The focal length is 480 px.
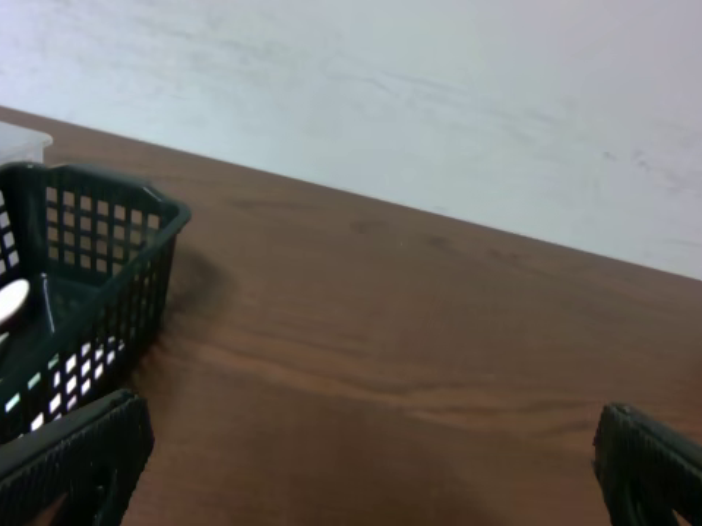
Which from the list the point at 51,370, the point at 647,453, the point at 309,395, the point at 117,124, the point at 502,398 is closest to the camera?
the point at 647,453

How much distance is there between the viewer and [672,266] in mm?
616

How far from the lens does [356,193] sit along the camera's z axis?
1.978 feet

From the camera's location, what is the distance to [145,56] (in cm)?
54.2

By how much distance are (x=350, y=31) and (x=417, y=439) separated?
0.414m

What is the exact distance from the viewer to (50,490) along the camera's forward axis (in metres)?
0.069

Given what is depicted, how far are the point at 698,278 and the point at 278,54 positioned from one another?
0.614 m

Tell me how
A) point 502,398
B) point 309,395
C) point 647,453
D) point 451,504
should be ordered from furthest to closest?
point 502,398 > point 309,395 > point 451,504 > point 647,453

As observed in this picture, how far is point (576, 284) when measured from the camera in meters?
0.536

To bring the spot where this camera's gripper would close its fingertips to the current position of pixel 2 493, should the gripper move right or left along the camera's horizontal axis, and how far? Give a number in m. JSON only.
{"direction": "left", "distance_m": 0.048}

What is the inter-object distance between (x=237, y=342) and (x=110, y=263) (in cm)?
10.7

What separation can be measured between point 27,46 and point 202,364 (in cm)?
47.7

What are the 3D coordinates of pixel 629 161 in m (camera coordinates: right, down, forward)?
(0.332, -0.121, 0.548)

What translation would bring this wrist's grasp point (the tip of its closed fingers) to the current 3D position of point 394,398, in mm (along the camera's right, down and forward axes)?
(27, 60, 237)

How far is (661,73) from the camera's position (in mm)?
497

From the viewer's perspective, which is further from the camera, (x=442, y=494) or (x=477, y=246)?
(x=477, y=246)

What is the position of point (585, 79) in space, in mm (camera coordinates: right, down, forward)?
(257, -201, 505)

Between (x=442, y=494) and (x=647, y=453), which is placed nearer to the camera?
(x=647, y=453)

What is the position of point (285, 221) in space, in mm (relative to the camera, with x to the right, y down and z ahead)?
(-69, -45, 512)

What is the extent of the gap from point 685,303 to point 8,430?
649mm

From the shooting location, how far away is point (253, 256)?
442 mm

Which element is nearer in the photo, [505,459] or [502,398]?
[505,459]

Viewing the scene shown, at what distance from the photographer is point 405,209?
0.607 metres

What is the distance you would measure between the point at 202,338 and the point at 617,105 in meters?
0.497

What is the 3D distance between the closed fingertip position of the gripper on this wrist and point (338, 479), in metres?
0.197

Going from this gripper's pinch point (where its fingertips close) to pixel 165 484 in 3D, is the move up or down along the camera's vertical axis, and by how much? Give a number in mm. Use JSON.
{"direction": "down", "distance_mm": 80}

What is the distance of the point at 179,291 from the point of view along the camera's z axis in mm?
378
